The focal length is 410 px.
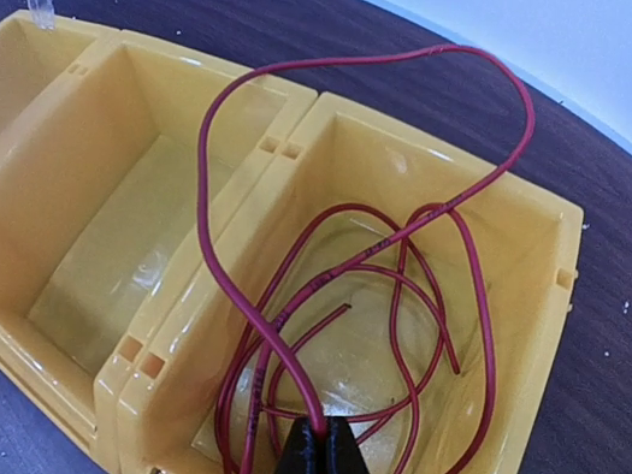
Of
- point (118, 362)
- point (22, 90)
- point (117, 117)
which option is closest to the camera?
point (118, 362)

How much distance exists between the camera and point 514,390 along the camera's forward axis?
115 millimetres

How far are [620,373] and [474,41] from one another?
286mm

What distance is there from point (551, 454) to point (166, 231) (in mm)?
241

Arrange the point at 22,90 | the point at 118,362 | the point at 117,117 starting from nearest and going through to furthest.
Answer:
the point at 118,362, the point at 117,117, the point at 22,90

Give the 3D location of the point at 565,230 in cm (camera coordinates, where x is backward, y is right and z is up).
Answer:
(-13.6, 9.5, 0.2)

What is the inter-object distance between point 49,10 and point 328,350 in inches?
10.35

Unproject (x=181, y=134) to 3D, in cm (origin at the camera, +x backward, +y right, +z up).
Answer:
(-23.2, -8.1, 6.2)

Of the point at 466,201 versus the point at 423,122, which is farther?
the point at 423,122

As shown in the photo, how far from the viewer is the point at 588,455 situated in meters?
0.165

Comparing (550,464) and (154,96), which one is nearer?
(550,464)

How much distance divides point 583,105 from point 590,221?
0.128 meters

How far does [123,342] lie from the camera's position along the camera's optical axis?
0.116 m

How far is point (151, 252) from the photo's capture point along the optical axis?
0.211 metres

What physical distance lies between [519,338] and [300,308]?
10.6 centimetres

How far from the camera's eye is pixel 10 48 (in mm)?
206

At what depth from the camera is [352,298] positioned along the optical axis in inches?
8.00

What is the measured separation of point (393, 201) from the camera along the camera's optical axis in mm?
182

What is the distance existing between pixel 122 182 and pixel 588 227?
0.296m

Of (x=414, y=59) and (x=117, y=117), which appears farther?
(x=414, y=59)

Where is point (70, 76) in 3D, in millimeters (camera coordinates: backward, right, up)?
(-167, -122, 79)

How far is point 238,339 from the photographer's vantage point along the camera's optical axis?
0.174 meters

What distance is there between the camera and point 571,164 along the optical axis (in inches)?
9.65
